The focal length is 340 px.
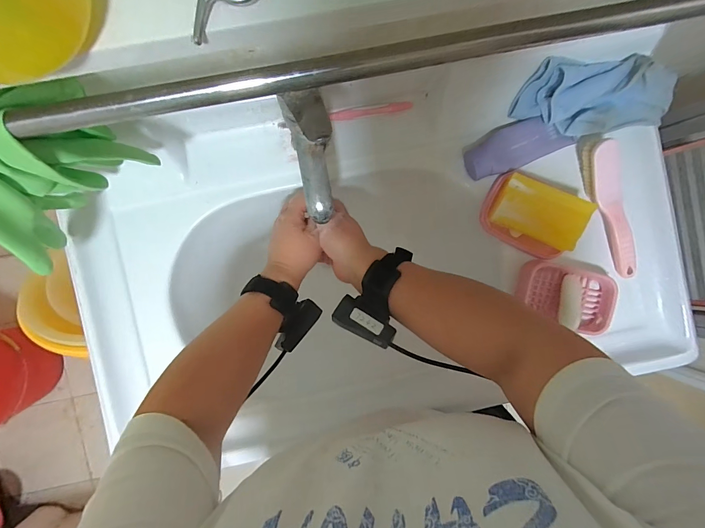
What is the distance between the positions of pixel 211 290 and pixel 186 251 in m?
0.070

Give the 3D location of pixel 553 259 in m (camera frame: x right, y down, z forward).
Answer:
(0.285, -0.007, 0.479)

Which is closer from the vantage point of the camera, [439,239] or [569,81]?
[569,81]

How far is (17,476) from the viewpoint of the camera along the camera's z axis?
123.2cm

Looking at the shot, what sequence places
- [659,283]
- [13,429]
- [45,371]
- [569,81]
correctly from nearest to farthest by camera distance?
1. [569,81]
2. [659,283]
3. [45,371]
4. [13,429]

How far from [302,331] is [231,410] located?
12.7 cm

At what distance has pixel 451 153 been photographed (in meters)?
0.507

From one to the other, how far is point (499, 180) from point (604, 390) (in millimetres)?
325

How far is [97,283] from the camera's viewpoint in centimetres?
44.1

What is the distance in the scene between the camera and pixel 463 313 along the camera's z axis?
0.310 meters

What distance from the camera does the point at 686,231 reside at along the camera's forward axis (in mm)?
685

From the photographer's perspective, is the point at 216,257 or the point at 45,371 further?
the point at 45,371

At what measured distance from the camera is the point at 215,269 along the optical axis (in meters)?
0.510

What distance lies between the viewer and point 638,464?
0.596ft

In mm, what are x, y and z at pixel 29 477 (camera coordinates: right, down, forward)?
(-1188, 783, 1266)

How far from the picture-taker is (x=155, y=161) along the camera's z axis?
1.169 feet

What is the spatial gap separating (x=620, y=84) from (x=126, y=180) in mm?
643

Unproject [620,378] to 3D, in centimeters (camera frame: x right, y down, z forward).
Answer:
(18.3, 7.8, 23.1)

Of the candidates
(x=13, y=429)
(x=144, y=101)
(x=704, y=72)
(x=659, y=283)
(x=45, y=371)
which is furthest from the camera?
(x=13, y=429)

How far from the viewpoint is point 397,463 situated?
23.9cm

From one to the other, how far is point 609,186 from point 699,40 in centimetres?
48.6

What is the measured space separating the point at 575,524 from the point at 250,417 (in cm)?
41.8

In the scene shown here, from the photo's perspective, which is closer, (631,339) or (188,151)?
(188,151)
